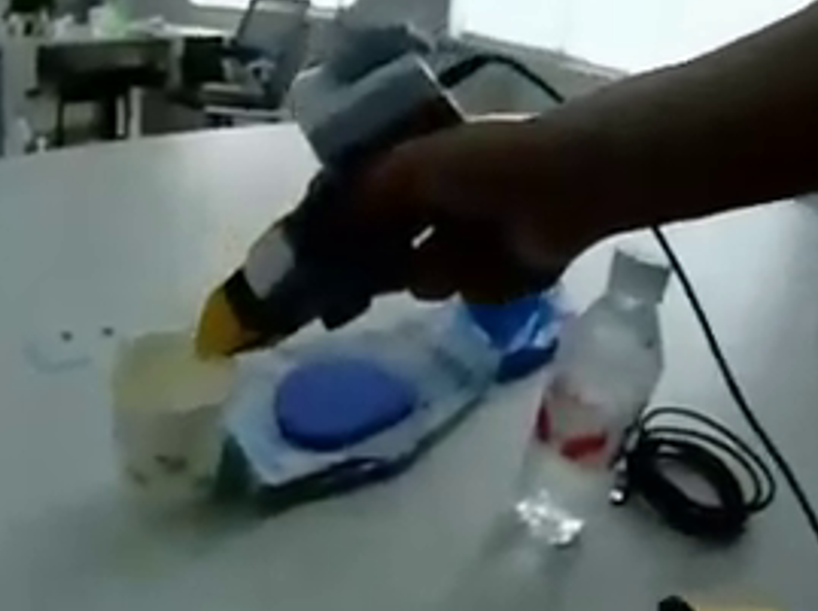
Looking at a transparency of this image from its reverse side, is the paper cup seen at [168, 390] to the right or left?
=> right
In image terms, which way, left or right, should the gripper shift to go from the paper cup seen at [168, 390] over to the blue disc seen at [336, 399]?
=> right
